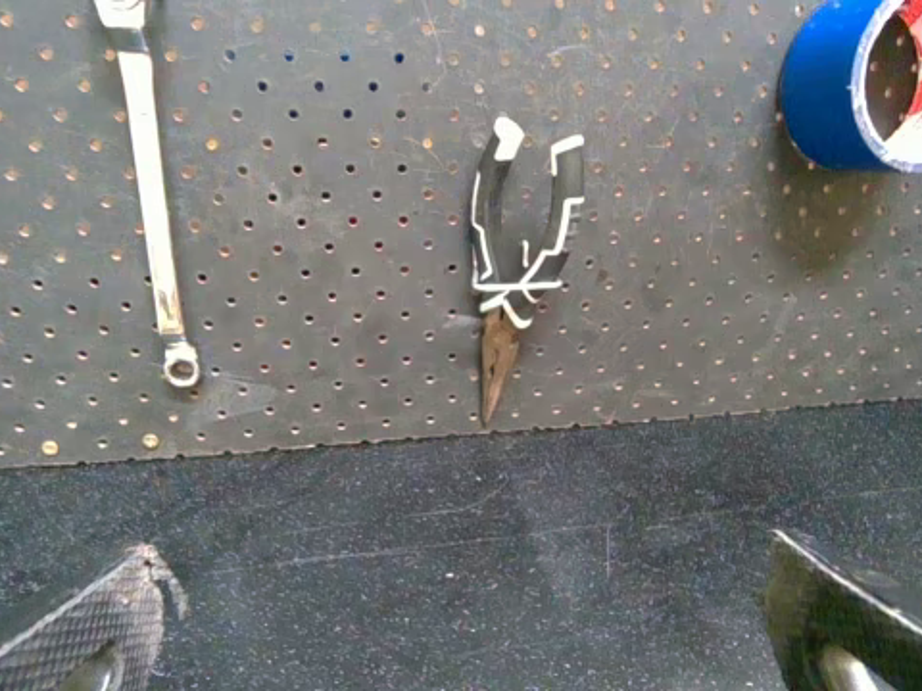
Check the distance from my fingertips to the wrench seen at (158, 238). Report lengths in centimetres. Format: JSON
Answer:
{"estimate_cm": 26.4}
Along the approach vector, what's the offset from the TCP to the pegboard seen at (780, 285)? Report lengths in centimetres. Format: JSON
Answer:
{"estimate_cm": 29.4}
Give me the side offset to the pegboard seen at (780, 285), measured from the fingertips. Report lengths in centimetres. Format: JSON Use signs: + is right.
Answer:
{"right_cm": 18.3}
